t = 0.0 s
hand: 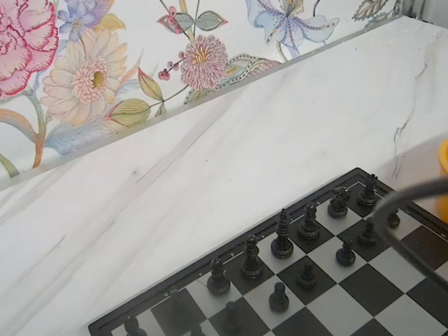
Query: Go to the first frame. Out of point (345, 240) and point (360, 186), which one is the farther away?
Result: Point (360, 186).
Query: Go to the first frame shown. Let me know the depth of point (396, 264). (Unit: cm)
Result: 36.8 centimeters.
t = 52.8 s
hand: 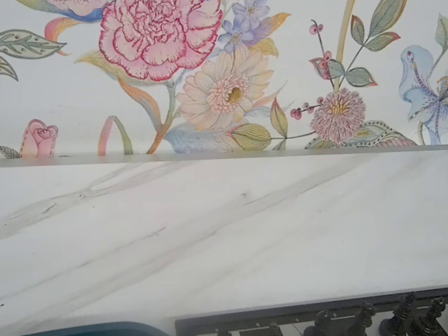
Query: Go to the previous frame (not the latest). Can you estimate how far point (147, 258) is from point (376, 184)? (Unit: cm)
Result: 23.4 centimeters.
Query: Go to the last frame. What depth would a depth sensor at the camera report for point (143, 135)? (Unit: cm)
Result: 57.8 centimeters.
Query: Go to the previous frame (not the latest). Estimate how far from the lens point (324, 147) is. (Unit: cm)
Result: 52.6 centimeters.
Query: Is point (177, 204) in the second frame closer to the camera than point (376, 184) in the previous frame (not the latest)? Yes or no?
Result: No.
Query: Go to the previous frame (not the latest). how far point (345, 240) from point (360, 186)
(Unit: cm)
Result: 9.5 centimeters.
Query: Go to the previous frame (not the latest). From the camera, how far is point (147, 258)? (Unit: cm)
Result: 40.4 centimeters.
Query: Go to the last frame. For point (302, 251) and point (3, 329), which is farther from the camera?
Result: Point (302, 251).
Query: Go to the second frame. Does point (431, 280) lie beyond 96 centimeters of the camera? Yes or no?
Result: No.
